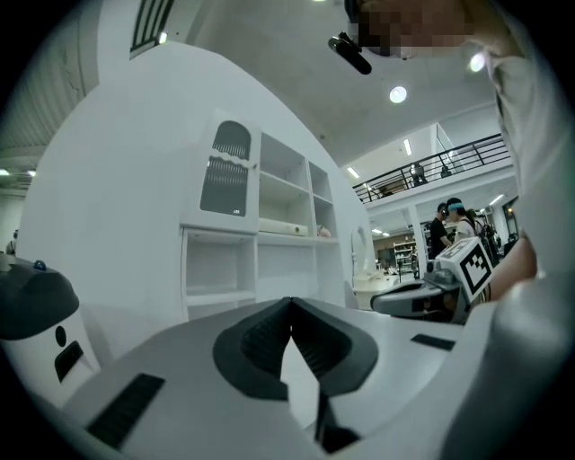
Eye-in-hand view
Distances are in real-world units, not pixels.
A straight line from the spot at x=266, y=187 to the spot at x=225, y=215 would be 36.6 cm long.
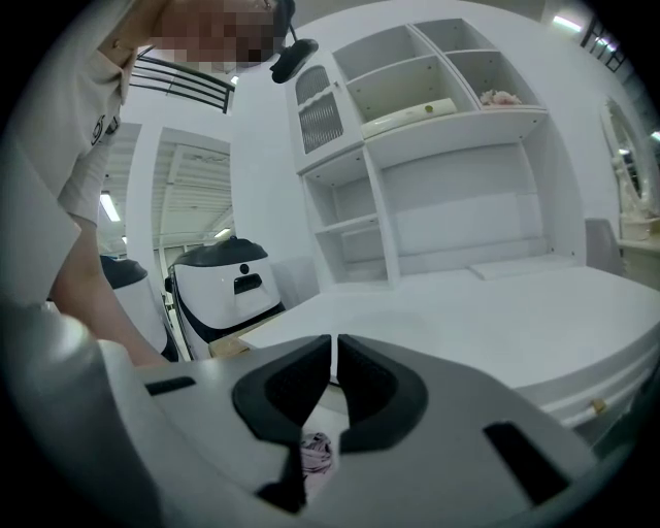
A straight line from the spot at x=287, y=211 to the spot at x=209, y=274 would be 61.2 cm long.
